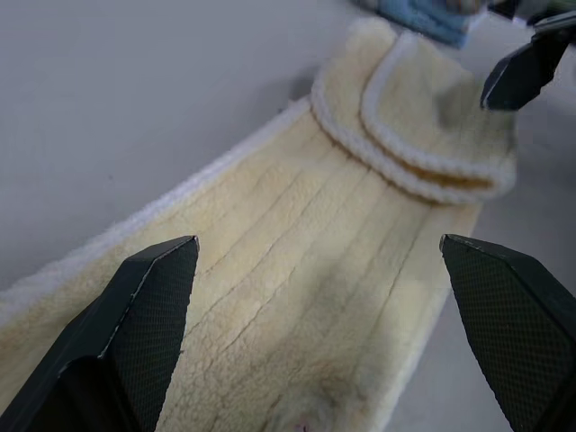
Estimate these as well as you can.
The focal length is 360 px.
For this image, determine the depth of the spot at pixel <394, 116>.
Answer: In this image, the depth of the spot at pixel <394, 116> is roughly 20.7 centimetres.
Need depth of the spot at pixel <479, 274> from the camera.
Answer: The range from the camera to the spot at pixel <479, 274> is 8.3 centimetres.
Tell me whether the spot at pixel <371, 277> is closer to the camera than the spot at pixel <280, 328>. Yes or no?
Answer: No.
